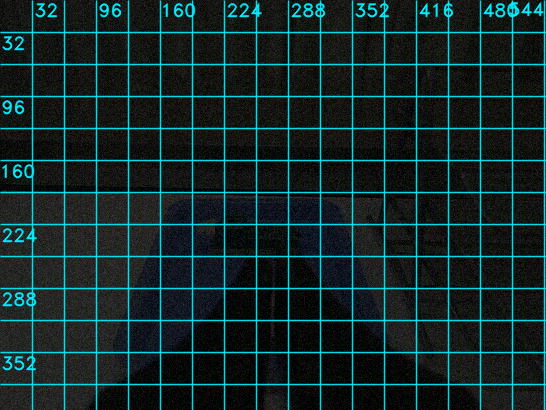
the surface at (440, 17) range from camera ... 47.4 inches
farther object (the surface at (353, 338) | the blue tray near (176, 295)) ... The blue tray near (176, 295)
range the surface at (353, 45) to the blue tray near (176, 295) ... 37.3 inches
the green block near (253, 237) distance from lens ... 22.0 inches
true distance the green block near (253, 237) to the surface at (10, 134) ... 18.9 inches
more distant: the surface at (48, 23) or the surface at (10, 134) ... The surface at (48, 23)
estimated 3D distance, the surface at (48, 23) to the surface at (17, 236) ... 33.6 inches
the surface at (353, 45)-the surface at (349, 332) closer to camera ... The surface at (349, 332)
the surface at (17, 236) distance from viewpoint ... 24.0 inches
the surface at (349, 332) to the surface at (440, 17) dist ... 52.0 inches
